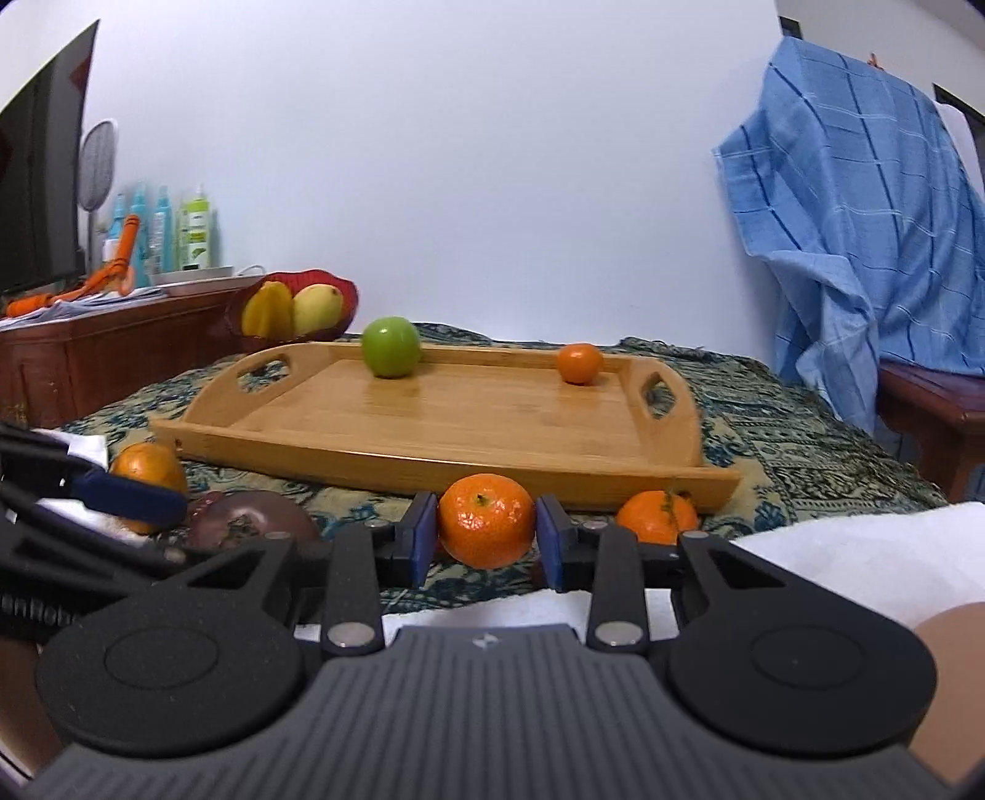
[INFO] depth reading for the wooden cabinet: 447 mm.
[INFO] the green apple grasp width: 57 mm.
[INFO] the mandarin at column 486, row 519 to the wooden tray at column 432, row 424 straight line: 201 mm.
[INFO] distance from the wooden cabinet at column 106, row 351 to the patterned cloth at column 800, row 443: 773 mm.
